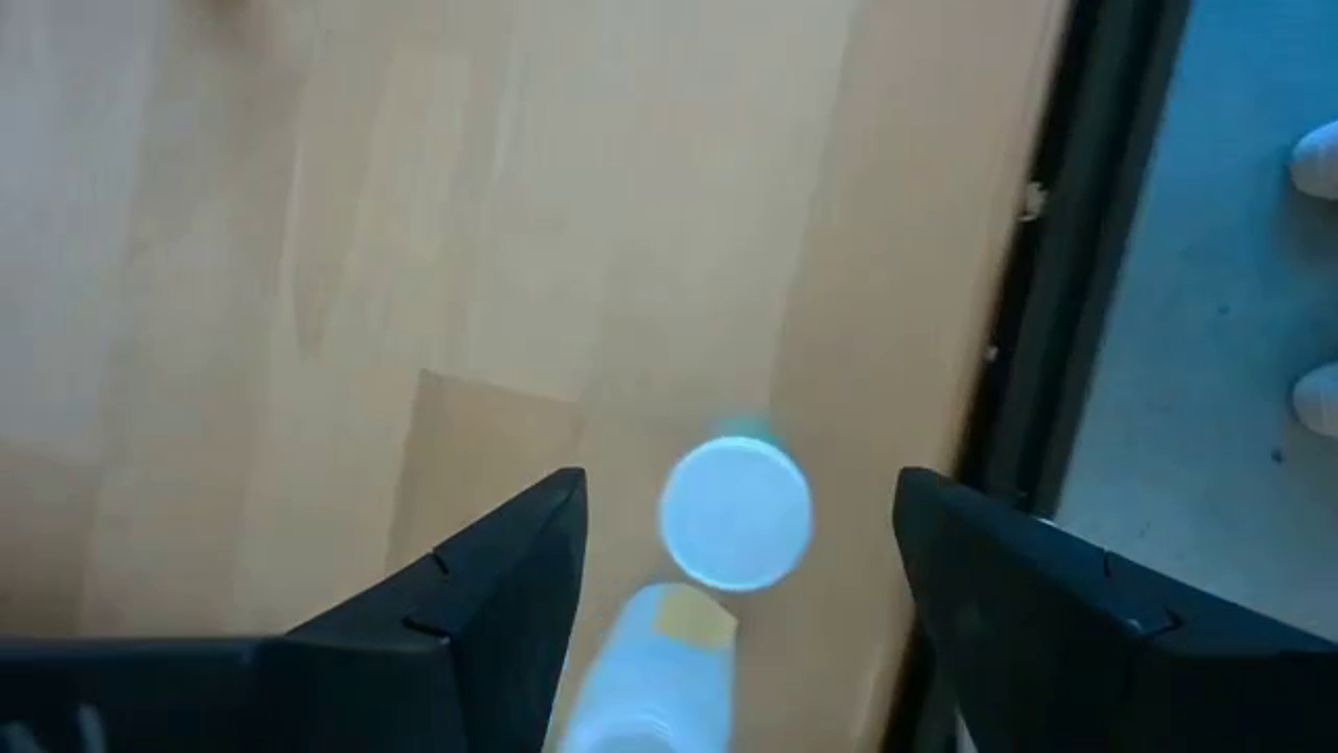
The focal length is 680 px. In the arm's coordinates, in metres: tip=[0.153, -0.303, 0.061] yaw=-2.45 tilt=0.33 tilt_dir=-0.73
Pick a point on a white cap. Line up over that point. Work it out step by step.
White cap: pixel (736, 505)
Spot straight below the gripper: (737, 493)
Gap right in the picture ≈ 0.000 m
Gap up in the picture ≈ -0.001 m
Picture right, in the arm's axes = (cos(yaw), sin(yaw)) = (cos(-2.45), sin(-2.45)) = (-0.770, -0.638)
Picture up, in the arm's axes = (-sin(yaw), cos(yaw)) = (0.638, -0.770)
Move = gap right × picture right + gap up × picture up = 0.000 × (-0.770, -0.638) + (-0.001) × (0.638, -0.770) = (-0.001, 0.001) m
Goal = tip + move = (0.153, -0.303) + (-0.001, 0.001) = (0.152, -0.302) m
Length of the move = √((-0.001)² + 0.001²) = 0.001 m
Lined up to begin with (within 0.02 m)? 0.001 < 0.02, so yes
